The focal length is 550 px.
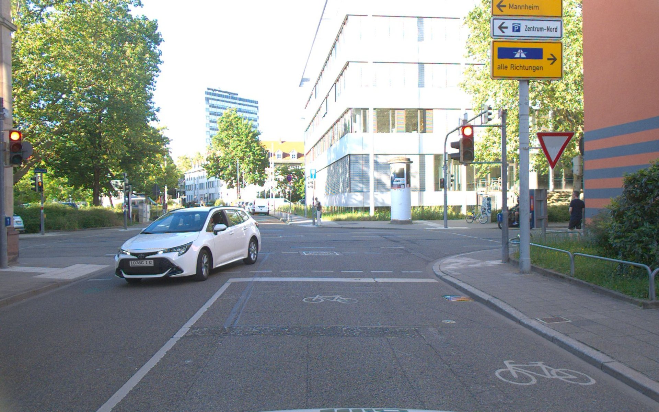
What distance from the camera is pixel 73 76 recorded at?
29947 millimetres

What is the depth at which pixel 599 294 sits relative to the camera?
869 centimetres

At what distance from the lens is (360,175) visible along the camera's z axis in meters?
47.3

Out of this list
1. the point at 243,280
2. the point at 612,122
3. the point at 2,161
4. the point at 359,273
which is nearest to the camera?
the point at 243,280

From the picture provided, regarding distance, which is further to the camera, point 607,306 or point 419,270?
point 419,270

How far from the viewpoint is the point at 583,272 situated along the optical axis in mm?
9934

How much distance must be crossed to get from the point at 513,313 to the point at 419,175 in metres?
40.3

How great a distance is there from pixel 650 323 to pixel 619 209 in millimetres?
3331

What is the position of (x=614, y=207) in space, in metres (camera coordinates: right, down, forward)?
(4.90, 0.08, 9.69)

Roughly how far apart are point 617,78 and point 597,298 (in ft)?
31.5

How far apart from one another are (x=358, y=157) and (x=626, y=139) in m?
32.5

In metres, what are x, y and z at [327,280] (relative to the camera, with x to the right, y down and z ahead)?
(-0.14, 1.48, 11.01)

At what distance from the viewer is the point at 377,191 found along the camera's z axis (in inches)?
1868

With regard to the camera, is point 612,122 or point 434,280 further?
point 612,122

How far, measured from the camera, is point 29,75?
95.8ft

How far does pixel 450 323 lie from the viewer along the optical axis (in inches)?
288

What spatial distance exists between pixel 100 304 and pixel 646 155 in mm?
13558

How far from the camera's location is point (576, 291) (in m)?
9.02

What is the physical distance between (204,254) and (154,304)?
2.56 meters

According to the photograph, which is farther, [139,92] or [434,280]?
[139,92]

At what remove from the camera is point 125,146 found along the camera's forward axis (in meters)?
43.1

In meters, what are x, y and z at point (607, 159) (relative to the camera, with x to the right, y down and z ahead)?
(8.00, -1.22, 16.26)

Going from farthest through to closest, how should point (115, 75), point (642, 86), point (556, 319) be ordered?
point (115, 75) > point (642, 86) > point (556, 319)
